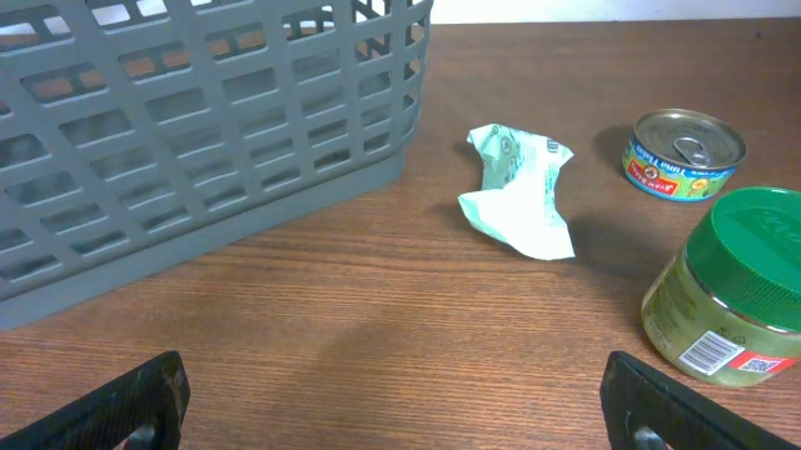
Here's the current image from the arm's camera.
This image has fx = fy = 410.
Looking at the image, the green lid is positioned relative to the basket at column 207, row 116 in this vertical direction: down.
The gripper backs away from the green lid by moving to the left.
The photo shows the green lid, relative to the basket at column 207, row 116, on the right.
